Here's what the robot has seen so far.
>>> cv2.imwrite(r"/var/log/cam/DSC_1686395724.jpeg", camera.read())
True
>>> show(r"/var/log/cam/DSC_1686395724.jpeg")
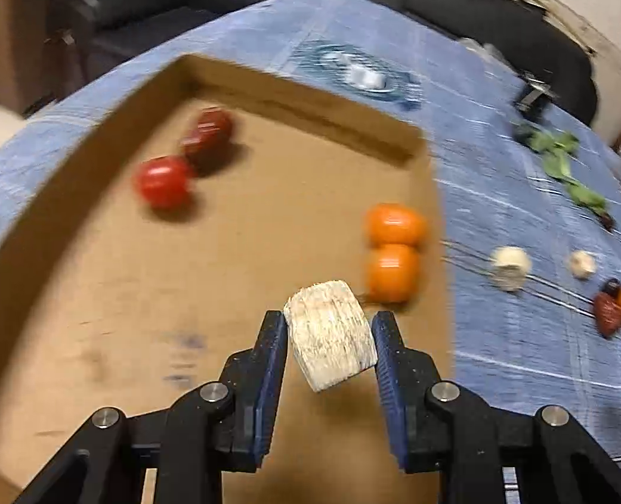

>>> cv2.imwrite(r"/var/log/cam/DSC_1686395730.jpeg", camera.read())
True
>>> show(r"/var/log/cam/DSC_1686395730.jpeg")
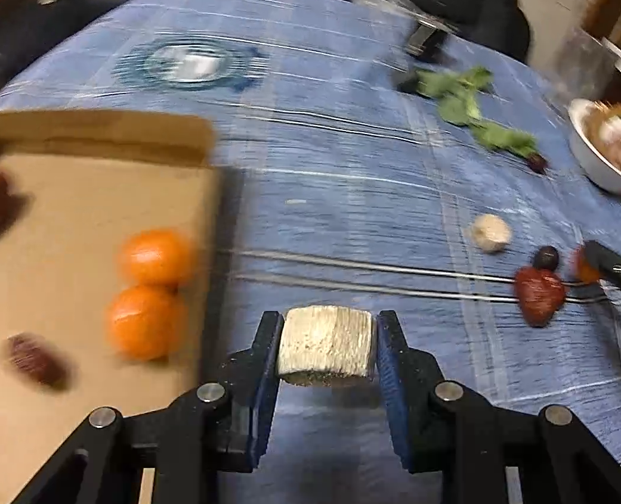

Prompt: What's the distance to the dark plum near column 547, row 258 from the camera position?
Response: 23.3 cm.

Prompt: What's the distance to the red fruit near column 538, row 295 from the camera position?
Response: 20.7 cm.

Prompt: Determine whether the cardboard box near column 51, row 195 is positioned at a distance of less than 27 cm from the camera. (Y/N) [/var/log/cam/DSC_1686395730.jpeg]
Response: Y.

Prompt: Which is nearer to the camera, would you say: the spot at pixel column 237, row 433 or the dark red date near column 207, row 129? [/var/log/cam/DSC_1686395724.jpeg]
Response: The spot at pixel column 237, row 433.

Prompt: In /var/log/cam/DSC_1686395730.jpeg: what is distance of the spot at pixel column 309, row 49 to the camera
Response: 38.6 cm.

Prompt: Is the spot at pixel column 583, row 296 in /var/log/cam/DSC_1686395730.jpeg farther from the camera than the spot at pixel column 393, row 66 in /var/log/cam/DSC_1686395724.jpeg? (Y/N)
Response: N.

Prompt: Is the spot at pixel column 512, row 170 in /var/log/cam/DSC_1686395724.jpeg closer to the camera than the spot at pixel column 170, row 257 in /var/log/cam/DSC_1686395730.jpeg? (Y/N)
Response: N.

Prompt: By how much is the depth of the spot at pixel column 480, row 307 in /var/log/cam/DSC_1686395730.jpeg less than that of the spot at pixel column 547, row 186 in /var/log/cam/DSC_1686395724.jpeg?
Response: 14.7 cm.

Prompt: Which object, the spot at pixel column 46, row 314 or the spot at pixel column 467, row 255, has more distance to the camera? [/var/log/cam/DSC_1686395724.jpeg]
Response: The spot at pixel column 467, row 255.

